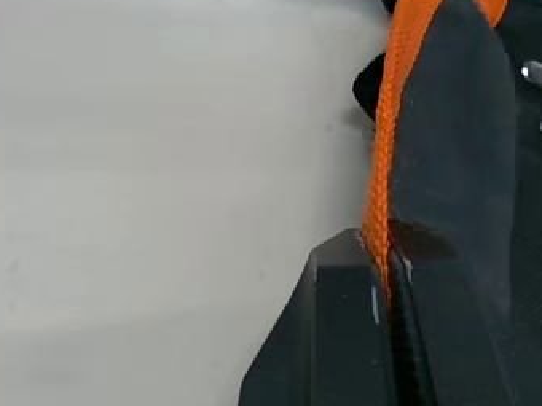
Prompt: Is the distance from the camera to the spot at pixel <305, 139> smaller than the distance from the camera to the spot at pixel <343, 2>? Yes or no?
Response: Yes

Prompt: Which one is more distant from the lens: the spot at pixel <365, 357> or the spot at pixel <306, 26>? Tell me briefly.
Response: The spot at pixel <306, 26> sits farther back.

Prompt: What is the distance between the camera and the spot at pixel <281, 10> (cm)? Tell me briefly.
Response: 16.9 centimetres from the camera.

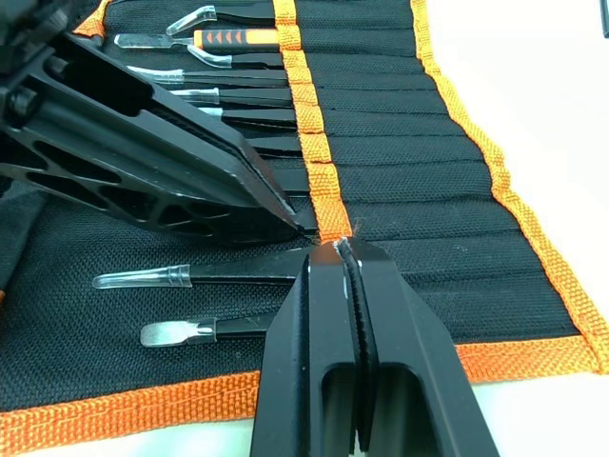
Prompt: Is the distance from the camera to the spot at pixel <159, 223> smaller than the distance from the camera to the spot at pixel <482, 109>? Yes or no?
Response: Yes

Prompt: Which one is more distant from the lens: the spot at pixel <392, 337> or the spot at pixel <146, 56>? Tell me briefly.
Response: The spot at pixel <146, 56> sits farther back.

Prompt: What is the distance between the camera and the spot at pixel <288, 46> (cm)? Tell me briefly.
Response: 17.2 centimetres from the camera.

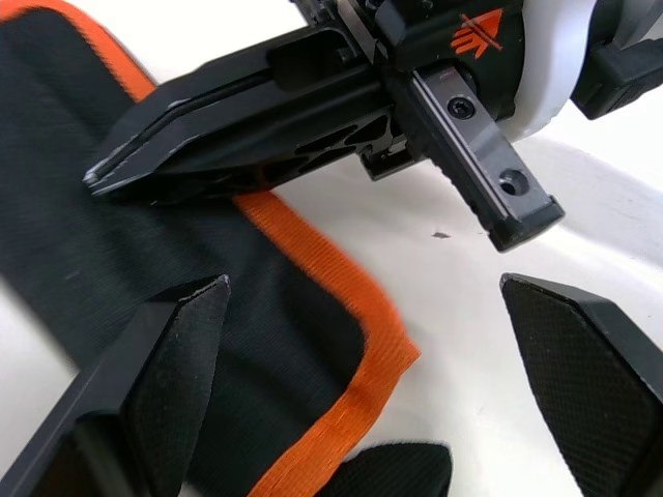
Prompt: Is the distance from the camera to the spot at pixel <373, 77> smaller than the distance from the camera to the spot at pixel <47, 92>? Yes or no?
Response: Yes

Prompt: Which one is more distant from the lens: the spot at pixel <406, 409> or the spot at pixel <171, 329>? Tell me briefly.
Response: The spot at pixel <406, 409> sits farther back.

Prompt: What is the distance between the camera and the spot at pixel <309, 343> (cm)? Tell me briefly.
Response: 12.1 centimetres from the camera.

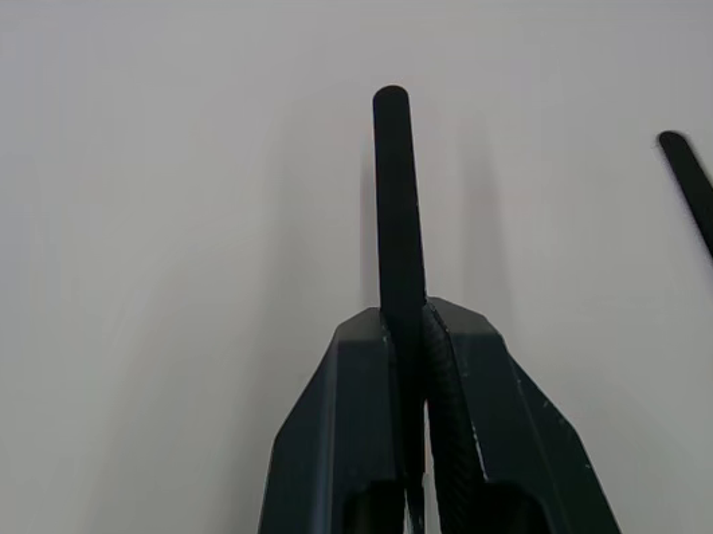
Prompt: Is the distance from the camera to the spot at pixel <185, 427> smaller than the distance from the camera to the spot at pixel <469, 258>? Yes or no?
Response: Yes

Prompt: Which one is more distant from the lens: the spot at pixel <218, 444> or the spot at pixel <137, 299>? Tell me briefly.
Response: The spot at pixel <137, 299> sits farther back.

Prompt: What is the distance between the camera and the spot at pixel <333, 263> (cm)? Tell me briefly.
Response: 14.4 centimetres from the camera.

